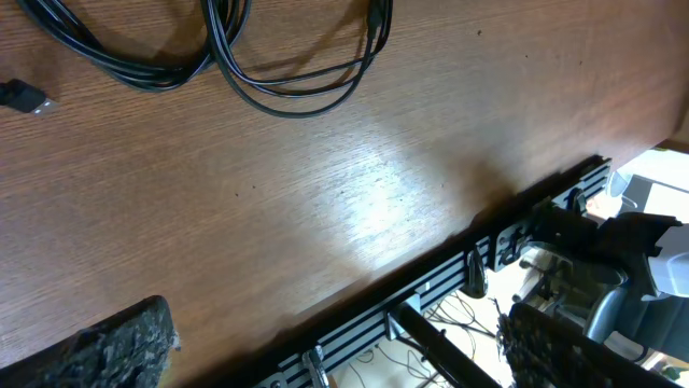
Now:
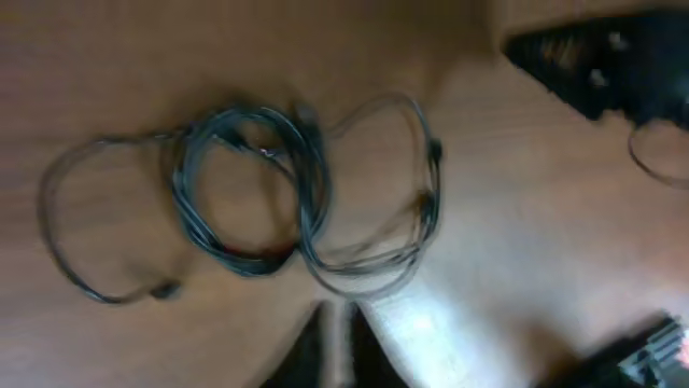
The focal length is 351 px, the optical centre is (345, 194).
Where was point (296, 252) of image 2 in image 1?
[209, 61]
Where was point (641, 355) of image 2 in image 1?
[572, 192]
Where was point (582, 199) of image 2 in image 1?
[548, 27]
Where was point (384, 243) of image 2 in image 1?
[325, 58]
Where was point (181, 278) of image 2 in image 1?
[46, 85]
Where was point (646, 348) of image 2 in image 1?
[578, 186]
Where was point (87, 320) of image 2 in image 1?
out of view
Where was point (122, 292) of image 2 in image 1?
out of view
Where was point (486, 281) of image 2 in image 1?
[436, 114]
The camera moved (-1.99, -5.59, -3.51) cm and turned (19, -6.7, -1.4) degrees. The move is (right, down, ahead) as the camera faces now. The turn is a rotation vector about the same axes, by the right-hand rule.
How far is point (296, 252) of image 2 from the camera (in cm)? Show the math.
In image 1: (209, 61)
Lens distortion: small
With the camera's turn undone = (209, 61) rotated by (-19, 6.7, 1.4) degrees = (263, 183)
Shift in y = 183 - 252 = -69 px
Pixels from centre = 183 - 194 = -11 px
Depth = (focal length * move down - pixels from centre * move ahead) / shift = (351 * (-5.59) - (-11) * (-3.51)) / (-69) = (-1962.09 - 38.61) / (-69) = -2000.7 / (-69) = 29.0 cm
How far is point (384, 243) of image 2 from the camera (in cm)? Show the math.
In image 1: (325, 58)
Lens distortion: small
With the camera's turn undone = (325, 58) rotated by (-19, 6.7, 1.4) degrees = (368, 181)
Shift in y = 181 - 243 = -62 px
Pixels from centre = 181 - 194 = -13 px
Depth = (focal length * move down - pixels from centre * move ahead) / shift = (351 * (-5.59) - (-13) * (-3.51)) / (-62) = (-1962.09 - 45.63) / (-62) = -2007.72 / (-62) = 32.4 cm
